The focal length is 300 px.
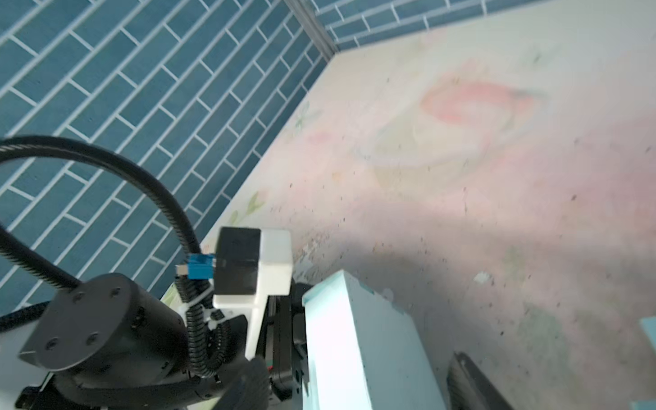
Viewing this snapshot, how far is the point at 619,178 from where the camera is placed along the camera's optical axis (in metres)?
0.243

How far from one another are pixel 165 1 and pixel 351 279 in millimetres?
683

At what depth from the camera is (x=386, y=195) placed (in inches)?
16.10

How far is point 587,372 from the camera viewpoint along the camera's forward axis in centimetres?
19.8

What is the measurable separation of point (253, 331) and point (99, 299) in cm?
9.7

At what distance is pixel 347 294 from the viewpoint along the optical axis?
0.678ft

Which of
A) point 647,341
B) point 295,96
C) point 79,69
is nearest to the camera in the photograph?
point 647,341

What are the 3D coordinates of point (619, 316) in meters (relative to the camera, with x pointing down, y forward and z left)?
(0.074, 0.201, -0.207)

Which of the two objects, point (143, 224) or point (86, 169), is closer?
point (86, 169)

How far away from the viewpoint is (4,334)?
242 millimetres

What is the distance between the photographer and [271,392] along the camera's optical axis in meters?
0.211

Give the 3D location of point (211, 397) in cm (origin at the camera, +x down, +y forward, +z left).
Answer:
(13.5, 24.3, 8.6)

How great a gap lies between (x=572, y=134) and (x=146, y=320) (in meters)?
0.398

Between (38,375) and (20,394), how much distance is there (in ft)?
0.042

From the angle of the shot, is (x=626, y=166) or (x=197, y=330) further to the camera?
(x=626, y=166)

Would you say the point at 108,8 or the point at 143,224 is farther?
the point at 143,224

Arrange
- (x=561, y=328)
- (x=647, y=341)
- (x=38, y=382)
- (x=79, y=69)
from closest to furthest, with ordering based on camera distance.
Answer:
(x=647, y=341), (x=561, y=328), (x=38, y=382), (x=79, y=69)

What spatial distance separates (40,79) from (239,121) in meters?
0.339

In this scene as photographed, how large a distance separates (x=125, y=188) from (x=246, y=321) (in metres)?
0.541

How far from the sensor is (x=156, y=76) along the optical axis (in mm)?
642

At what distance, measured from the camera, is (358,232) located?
15.97 inches

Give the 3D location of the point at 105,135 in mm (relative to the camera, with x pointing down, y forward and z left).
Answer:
(-125, 614, 418)

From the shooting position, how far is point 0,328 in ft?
0.792
